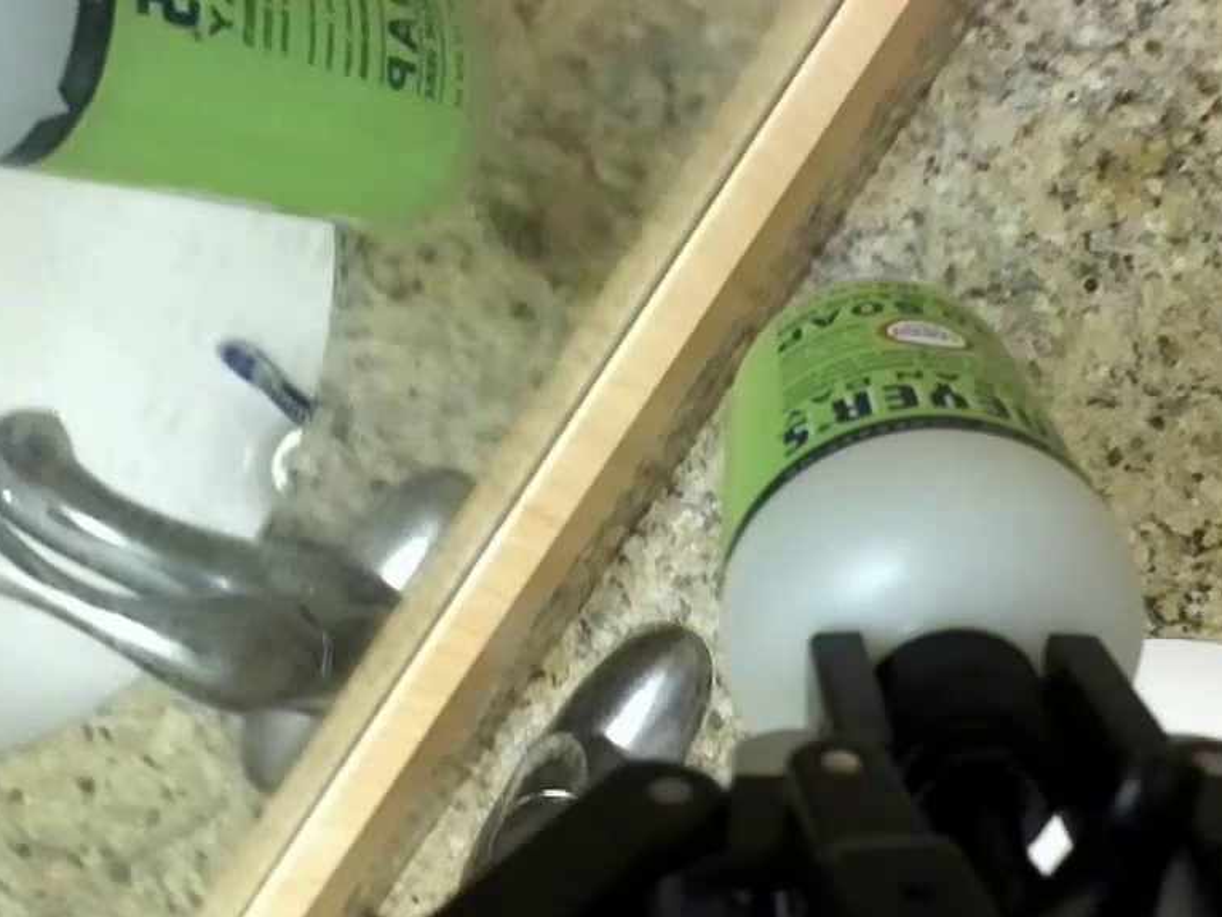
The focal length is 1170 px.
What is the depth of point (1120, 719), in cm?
14.3
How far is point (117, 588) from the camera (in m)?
0.402
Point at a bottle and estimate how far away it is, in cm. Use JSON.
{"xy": [917, 521], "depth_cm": 17.3}
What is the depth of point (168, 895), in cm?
51.5
